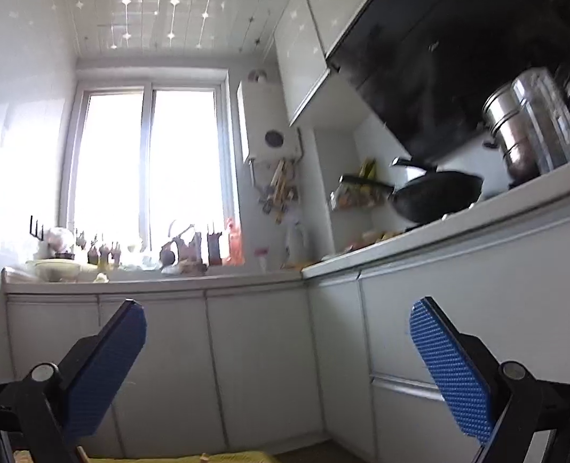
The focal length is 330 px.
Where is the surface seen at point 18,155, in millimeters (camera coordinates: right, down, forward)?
(-1137, -303, 1039)

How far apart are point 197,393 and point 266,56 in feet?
6.992

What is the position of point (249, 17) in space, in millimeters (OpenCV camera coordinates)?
(-218, -1325, 1733)

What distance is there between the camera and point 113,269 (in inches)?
62.64

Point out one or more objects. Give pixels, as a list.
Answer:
- window [149,161]

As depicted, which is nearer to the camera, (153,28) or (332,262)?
(332,262)

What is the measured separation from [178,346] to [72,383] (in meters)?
1.146

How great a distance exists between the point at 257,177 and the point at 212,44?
39.26 inches

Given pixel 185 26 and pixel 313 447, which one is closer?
pixel 313 447

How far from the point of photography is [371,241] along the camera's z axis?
1638 mm

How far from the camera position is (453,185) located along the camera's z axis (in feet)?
2.908

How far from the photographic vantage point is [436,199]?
0.899m

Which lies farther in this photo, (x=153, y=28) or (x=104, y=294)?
(x=153, y=28)

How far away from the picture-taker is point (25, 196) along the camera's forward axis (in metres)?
1.143

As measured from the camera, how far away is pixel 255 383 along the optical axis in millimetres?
1155

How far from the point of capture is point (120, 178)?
1.813m

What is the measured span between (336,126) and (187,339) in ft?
4.508

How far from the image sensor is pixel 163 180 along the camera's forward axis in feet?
6.219
